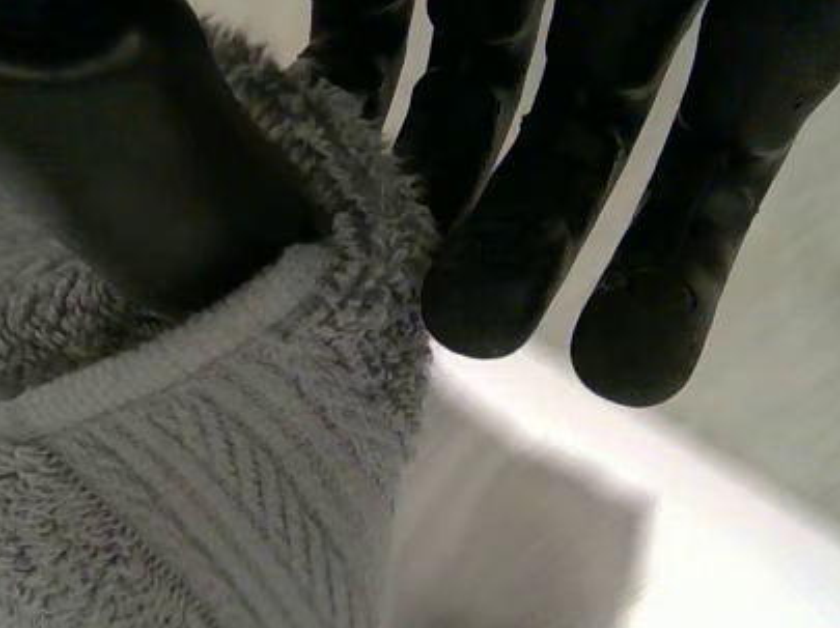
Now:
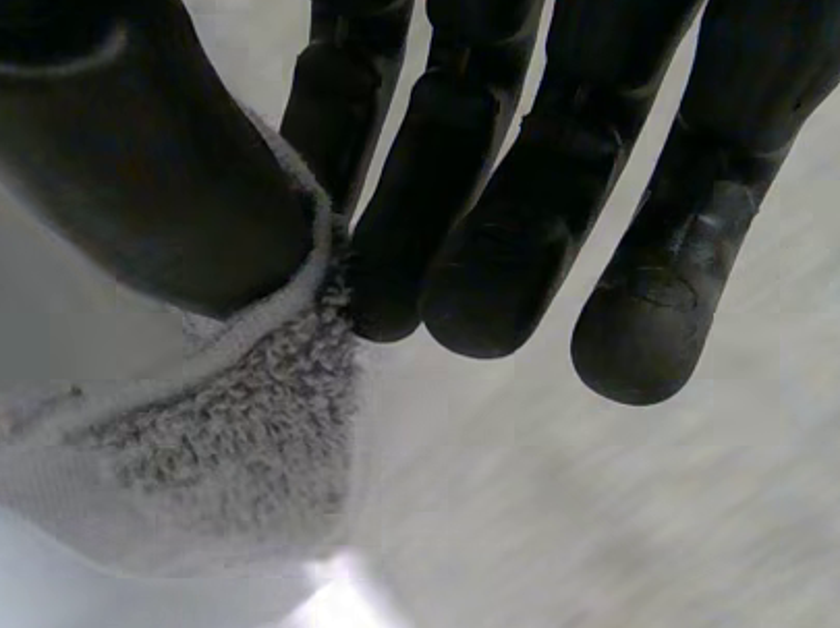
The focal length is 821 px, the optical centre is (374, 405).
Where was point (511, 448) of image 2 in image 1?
[797, 277]
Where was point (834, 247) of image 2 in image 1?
out of view
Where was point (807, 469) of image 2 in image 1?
out of view
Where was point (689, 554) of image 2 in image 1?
out of view
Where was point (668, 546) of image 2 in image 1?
out of view
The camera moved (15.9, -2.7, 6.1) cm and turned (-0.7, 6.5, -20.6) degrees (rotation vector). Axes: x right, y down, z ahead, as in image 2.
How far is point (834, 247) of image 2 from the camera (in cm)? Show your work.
Same point in image 1: out of view, so can't triangulate
Depth: about 47.5 cm
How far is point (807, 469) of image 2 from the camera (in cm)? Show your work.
Same point in image 1: out of view, so can't triangulate
Depth: about 48.7 cm
